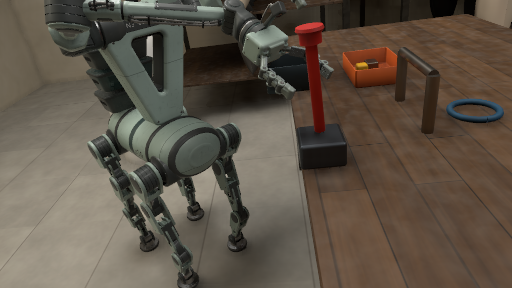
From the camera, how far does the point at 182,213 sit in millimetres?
1960

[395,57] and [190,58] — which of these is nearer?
[395,57]

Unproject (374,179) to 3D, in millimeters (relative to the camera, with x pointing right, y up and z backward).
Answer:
(237, -71, -718)

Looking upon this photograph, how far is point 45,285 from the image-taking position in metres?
1.629

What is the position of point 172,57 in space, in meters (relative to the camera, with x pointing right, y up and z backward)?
(-0.290, 0.301, -1.250)

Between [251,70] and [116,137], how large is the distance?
145.0cm

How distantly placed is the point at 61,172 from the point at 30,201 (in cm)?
32.6

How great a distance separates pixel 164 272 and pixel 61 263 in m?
0.550

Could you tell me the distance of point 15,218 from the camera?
6.957 ft

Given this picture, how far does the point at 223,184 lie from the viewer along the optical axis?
4.975 feet

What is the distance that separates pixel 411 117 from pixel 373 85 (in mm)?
241

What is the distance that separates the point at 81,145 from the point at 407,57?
2684 mm

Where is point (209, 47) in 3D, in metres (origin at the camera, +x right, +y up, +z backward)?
(-0.491, 1.018, -3.793)

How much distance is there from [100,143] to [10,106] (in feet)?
11.122

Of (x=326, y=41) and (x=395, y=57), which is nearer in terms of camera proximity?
(x=395, y=57)

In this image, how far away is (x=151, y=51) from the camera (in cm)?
222.2

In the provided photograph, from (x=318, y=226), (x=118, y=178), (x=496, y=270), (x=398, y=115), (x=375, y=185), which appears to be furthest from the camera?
(x=118, y=178)

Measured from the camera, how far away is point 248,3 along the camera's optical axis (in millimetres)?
2592

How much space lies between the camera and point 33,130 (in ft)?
10.878

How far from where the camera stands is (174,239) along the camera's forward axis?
1.373m

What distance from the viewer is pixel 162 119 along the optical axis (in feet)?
4.232

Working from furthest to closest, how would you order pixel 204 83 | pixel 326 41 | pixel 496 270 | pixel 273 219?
pixel 204 83, pixel 273 219, pixel 326 41, pixel 496 270
